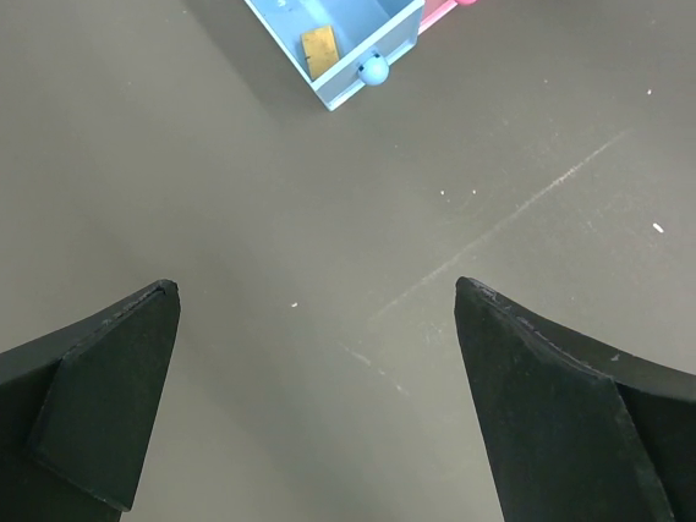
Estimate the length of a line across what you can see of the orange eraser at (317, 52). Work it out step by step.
Actual size ≈ 2.2 cm
Endpoints: (305, 56), (337, 48)
Size in the image = √((337 - 305)² + (56 - 48)²) = 33 px
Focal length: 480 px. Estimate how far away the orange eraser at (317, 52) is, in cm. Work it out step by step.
Distance = focal length × actual size / size in the image = 480 × 2.2 / 33 = 32.0 cm
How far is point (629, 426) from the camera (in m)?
0.06
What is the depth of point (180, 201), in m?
0.35
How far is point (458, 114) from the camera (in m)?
0.33
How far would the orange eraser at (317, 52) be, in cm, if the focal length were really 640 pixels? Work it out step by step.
Distance = focal length × actual size / size in the image = 640 × 2.2 / 33 = 42.7 cm
